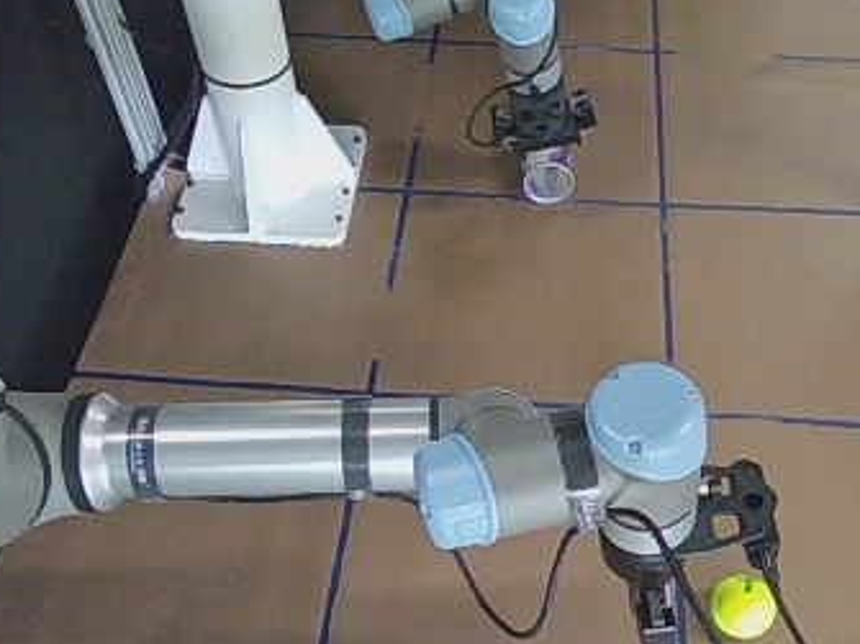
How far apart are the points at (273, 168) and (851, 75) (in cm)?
100.4
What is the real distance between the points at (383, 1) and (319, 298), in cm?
40.2
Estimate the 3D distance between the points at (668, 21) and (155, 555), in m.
1.315
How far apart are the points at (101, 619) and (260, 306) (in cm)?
48.7
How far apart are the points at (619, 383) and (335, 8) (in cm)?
143.9
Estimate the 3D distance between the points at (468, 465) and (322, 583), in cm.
54.0
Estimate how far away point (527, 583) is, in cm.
109.0
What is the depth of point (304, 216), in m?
1.424
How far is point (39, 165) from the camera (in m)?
1.310
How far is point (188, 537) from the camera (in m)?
1.130
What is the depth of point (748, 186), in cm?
149.6
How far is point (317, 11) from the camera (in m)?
1.763
